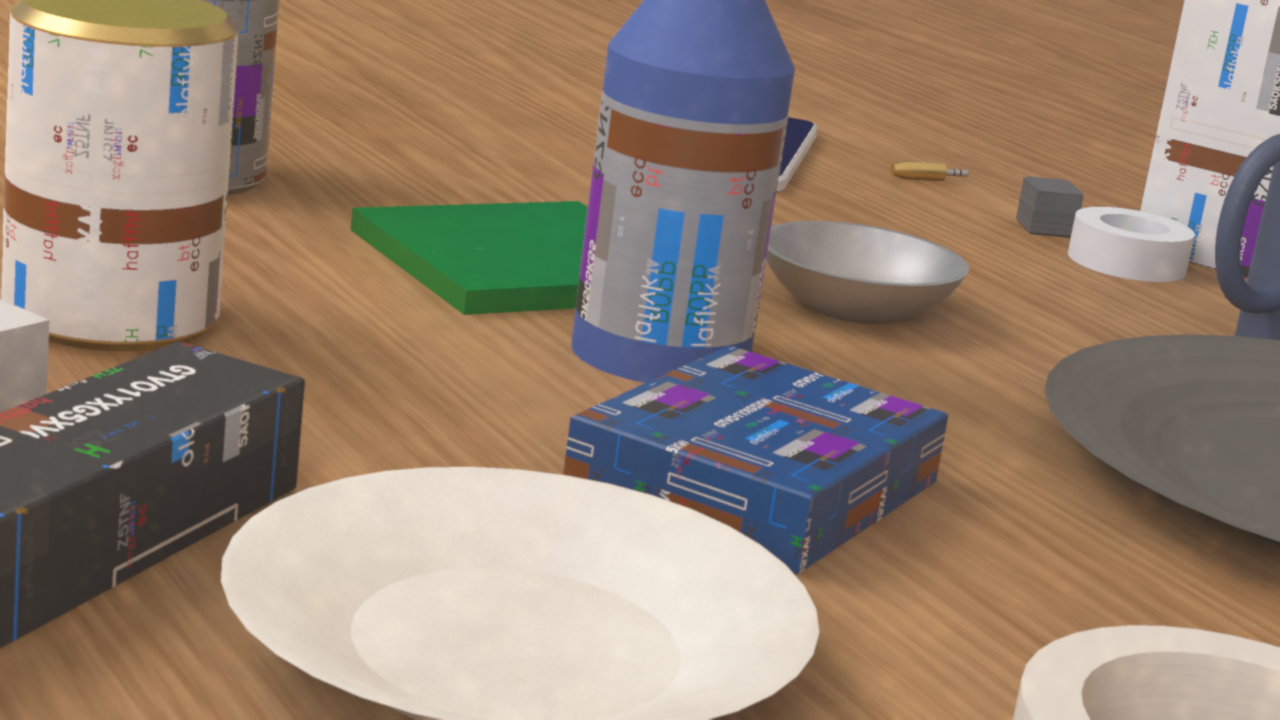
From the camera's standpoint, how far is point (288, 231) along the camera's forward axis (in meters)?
0.882

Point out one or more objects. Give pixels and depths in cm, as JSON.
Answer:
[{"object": "plate", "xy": [518, 598], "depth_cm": 58.0}]

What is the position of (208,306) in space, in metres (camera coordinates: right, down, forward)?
(-0.148, -0.018, 0.744)

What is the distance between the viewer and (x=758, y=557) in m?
0.588

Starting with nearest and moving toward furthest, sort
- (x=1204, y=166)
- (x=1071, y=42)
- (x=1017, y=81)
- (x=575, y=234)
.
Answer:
(x=575, y=234) → (x=1204, y=166) → (x=1017, y=81) → (x=1071, y=42)

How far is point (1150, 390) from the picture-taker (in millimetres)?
794

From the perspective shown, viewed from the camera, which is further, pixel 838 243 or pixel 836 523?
pixel 838 243

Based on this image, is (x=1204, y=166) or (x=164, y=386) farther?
(x=1204, y=166)

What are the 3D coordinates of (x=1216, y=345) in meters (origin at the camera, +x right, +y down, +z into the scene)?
(0.222, -0.006, 0.836)

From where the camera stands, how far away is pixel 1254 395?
2.669 feet

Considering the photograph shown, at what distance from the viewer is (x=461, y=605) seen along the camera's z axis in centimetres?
57.2

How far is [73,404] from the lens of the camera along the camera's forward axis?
585mm

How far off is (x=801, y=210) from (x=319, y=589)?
1.652 ft

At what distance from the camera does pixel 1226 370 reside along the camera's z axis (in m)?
0.823

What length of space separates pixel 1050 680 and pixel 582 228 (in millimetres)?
419

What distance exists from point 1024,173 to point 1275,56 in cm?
19.6

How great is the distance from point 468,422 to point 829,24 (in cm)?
85.9

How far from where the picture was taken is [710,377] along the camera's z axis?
0.703 meters
